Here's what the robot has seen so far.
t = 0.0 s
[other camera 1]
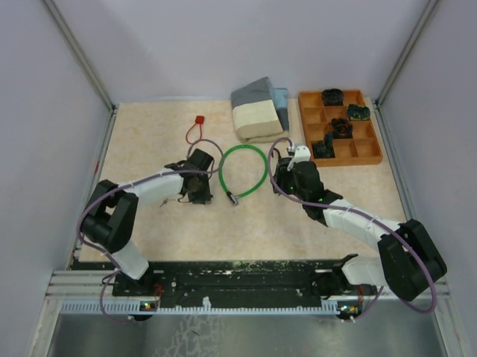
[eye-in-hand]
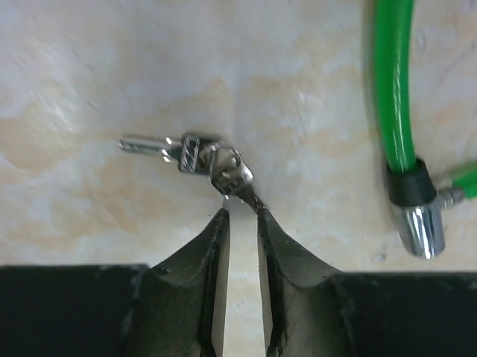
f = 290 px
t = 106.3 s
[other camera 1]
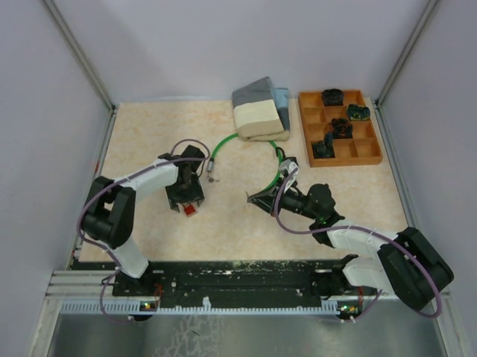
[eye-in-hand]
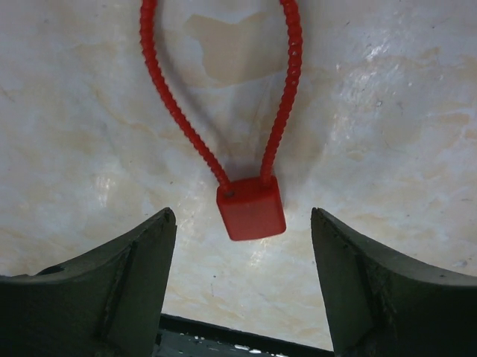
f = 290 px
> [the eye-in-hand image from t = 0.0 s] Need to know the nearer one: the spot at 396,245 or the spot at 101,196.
The spot at 101,196.
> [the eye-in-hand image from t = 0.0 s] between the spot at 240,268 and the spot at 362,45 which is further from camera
The spot at 240,268.
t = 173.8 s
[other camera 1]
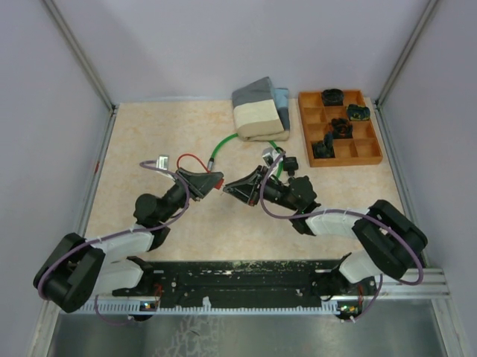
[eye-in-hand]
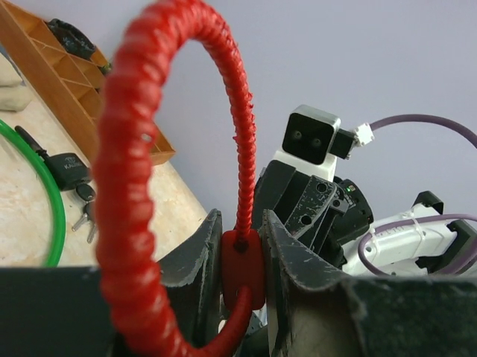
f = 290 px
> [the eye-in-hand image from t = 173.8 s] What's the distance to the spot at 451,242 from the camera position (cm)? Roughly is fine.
39 cm.
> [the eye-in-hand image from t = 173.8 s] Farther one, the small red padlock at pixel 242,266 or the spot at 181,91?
The spot at 181,91.
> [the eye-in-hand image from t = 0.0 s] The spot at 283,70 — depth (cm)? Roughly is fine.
12 cm.
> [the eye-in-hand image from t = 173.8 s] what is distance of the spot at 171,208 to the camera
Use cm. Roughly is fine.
64 cm.
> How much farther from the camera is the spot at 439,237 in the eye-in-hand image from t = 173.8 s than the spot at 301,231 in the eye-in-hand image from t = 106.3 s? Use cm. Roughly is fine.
20 cm.
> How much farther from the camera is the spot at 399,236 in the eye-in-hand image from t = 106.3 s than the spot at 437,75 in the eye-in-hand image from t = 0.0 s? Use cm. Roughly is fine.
5 cm.
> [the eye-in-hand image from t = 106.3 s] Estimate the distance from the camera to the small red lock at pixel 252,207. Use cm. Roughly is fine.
15 cm.
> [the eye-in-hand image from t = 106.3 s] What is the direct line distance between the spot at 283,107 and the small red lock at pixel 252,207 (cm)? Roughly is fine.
5 cm.
